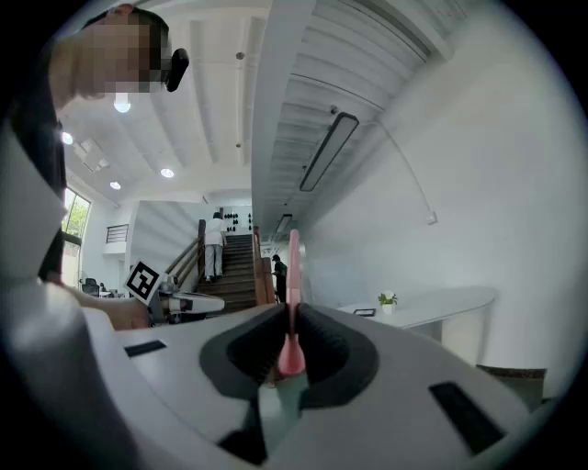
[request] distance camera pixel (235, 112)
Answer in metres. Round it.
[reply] 3.1 metres.
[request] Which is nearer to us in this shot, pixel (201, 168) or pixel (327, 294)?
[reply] Pixel (327, 294).
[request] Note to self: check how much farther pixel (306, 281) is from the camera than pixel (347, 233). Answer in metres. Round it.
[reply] 1.9 metres.
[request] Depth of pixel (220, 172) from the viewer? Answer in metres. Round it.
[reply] 5.4 metres.
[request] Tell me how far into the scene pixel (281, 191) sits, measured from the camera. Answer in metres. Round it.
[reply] 2.6 metres.
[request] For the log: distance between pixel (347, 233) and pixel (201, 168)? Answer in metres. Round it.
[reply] 6.4 metres.
